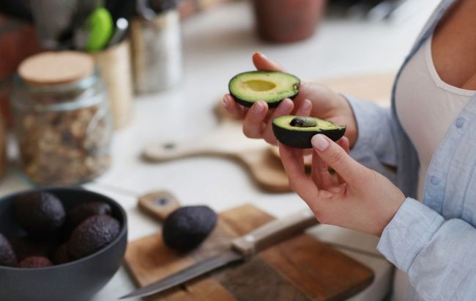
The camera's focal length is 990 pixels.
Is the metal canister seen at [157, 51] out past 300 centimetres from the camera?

no

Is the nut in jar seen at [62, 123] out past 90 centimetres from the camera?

yes

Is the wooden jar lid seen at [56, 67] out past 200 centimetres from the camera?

no

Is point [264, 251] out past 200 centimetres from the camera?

no

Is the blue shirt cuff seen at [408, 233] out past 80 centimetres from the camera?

yes

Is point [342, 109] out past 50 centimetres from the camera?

yes

